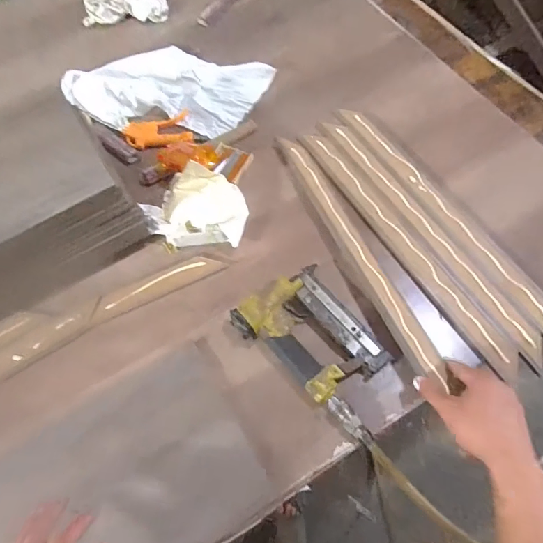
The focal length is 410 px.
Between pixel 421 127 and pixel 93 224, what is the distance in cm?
62.1

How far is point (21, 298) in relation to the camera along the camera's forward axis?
24.30 inches

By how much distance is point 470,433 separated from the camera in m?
0.458

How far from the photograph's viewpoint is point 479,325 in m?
0.587

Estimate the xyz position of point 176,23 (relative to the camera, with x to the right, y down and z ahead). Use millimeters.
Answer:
(-212, -549, 891)

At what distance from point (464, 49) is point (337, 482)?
122.9 centimetres

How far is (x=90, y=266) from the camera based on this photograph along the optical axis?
0.643m

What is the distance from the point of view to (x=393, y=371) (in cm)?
57.4

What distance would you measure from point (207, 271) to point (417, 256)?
329 millimetres

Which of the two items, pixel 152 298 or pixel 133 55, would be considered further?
pixel 133 55

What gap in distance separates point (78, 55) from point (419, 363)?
0.864 meters

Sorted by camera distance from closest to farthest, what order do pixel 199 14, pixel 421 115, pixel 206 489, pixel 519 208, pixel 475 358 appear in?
pixel 206 489 → pixel 475 358 → pixel 519 208 → pixel 421 115 → pixel 199 14

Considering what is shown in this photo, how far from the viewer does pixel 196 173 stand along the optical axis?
64.2cm

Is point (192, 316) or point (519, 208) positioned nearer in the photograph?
point (192, 316)

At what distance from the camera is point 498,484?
41.2 centimetres

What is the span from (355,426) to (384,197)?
0.363 m

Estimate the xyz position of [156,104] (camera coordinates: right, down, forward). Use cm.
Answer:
(-21.6, -31.4, 75.8)

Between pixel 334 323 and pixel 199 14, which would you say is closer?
pixel 334 323

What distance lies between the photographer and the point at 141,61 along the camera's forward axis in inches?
32.29

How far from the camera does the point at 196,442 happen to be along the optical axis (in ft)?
1.771

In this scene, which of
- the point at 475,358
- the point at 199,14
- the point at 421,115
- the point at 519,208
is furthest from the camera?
the point at 199,14

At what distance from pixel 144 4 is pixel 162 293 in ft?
2.181

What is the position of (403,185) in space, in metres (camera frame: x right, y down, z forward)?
(0.221, -0.145, 0.691)
